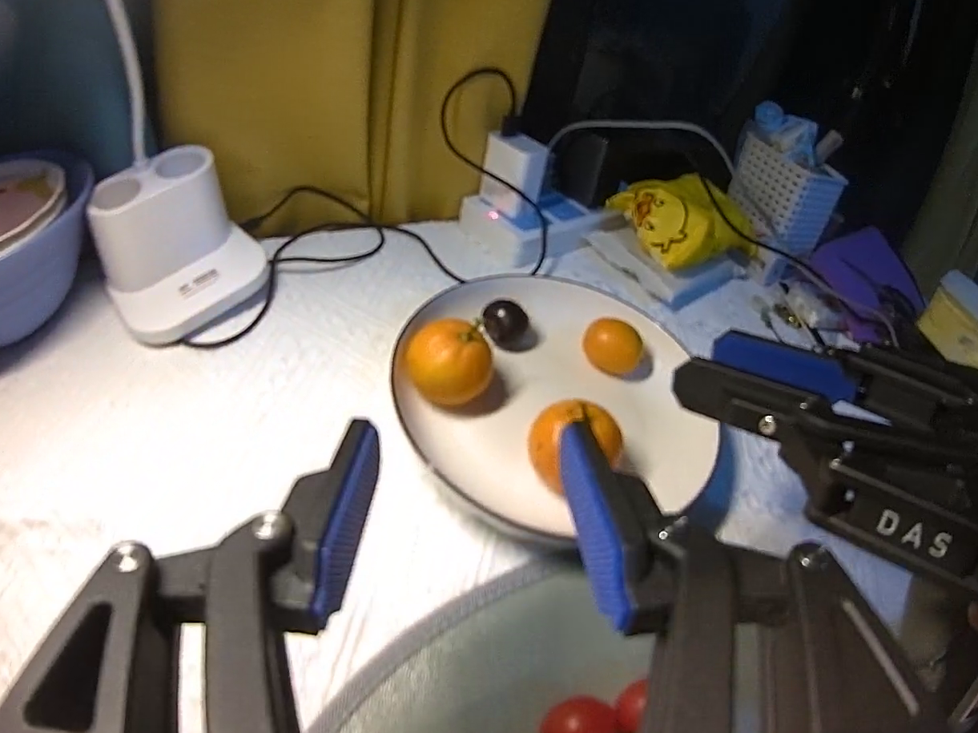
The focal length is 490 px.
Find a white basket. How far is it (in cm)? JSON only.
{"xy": [788, 198], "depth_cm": 40.0}
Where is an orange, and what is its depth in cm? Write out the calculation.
Location: (445, 356)
Opposite edges: (426, 324), (472, 400)
Size in pixels = √((472 - 426)² + (400 - 324)²) = 89 px
Real size ≈ 4.3 cm
Distance = focal length × real size / size in pixels = 490 × 4.3 / 89 = 23.7 cm
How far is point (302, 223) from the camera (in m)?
0.367
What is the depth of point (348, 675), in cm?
14.3
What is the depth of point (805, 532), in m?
0.214
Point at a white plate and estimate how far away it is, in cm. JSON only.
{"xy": [476, 447], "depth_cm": 23.4}
